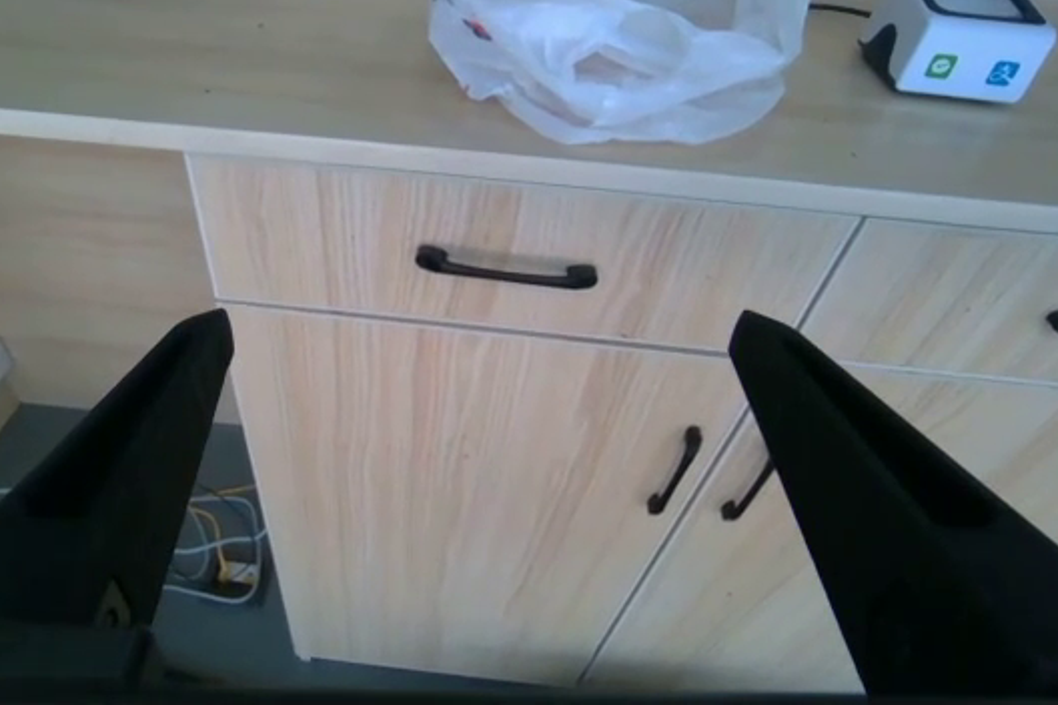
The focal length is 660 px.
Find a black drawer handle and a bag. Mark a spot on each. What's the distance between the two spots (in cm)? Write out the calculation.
Black drawer handle: at (734, 507), depth ~ 63.4 cm
Bag: at (646, 63), depth ~ 38.0 cm
Offset in the image plane ~ 35.5 cm
Depth offset = 63.4 - 38.0 = 25.4 cm
Total distance = sqrt(offset in the image plane**2 + depth offset**2) = sqrt(35.5**2 + 25.4**2) = 43.7 cm
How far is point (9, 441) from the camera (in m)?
1.34
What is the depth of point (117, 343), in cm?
124.6
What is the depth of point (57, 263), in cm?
111.6
